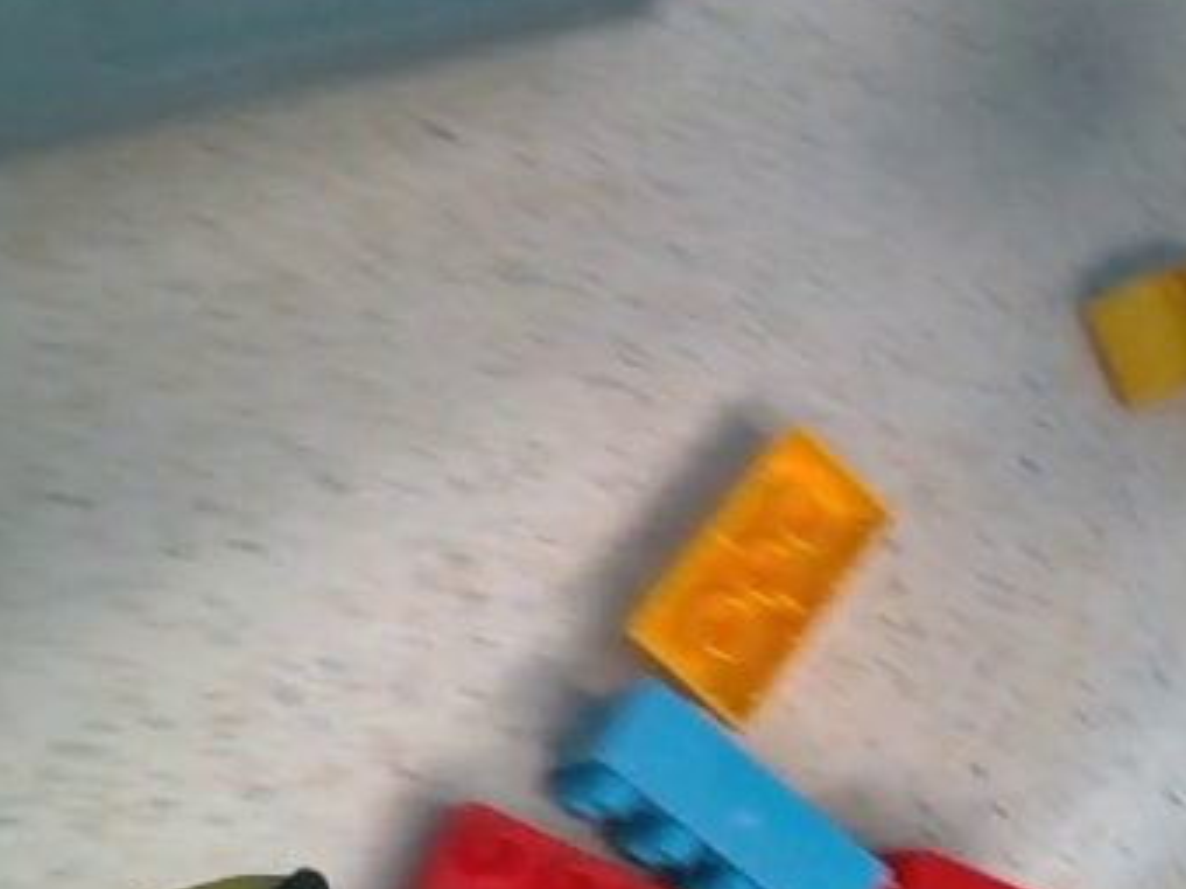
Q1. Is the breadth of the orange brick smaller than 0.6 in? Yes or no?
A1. no

